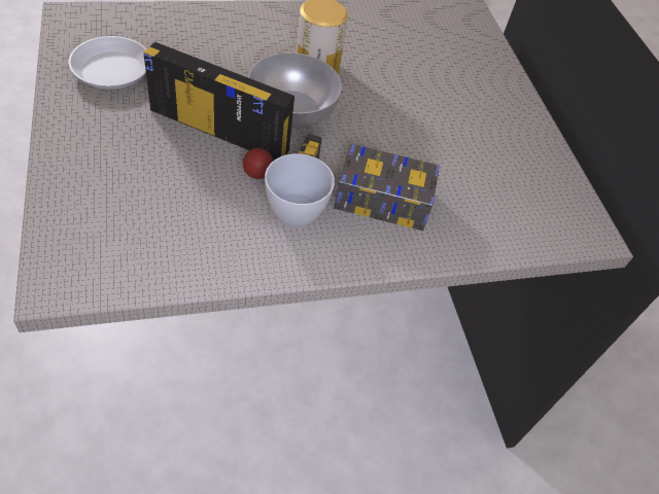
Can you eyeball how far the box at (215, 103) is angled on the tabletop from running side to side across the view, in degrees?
24°.
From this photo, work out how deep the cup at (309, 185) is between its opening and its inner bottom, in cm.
6 cm.
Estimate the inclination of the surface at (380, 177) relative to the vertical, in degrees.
90°.
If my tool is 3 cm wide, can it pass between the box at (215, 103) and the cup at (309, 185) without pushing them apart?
Yes.
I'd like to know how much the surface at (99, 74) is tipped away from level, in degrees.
0°.
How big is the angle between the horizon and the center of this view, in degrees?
52°.
